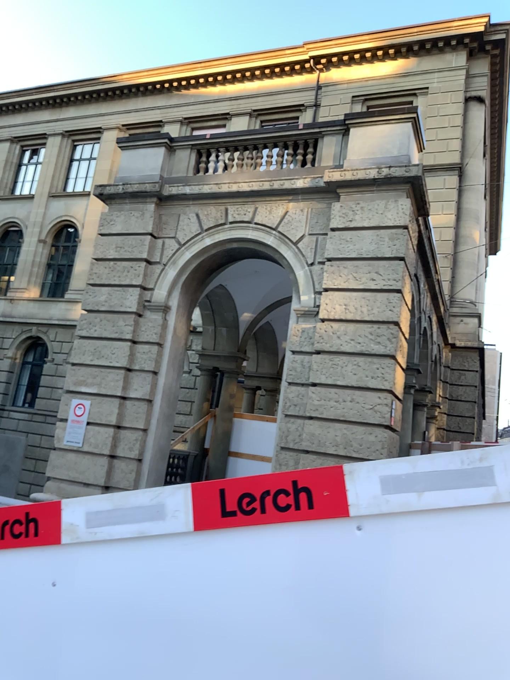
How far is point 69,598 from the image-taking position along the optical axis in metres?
1.90

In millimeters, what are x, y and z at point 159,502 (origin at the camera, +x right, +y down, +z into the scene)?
(-308, 551, 1841)

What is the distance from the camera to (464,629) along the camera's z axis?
1479 millimetres

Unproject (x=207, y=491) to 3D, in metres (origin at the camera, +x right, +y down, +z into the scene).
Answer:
(-0.15, 0.51, 1.81)

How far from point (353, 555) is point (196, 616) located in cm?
53

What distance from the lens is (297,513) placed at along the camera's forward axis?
66.7 inches

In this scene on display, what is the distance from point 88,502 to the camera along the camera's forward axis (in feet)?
6.36

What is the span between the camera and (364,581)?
160cm

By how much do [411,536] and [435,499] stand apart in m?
0.12

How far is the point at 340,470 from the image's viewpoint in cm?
167

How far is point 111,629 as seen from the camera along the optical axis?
182 centimetres

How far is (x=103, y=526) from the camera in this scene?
74.6 inches

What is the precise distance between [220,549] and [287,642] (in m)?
0.32

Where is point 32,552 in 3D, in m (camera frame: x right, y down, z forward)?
(-0.78, 0.77, 1.98)

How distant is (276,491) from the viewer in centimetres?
172
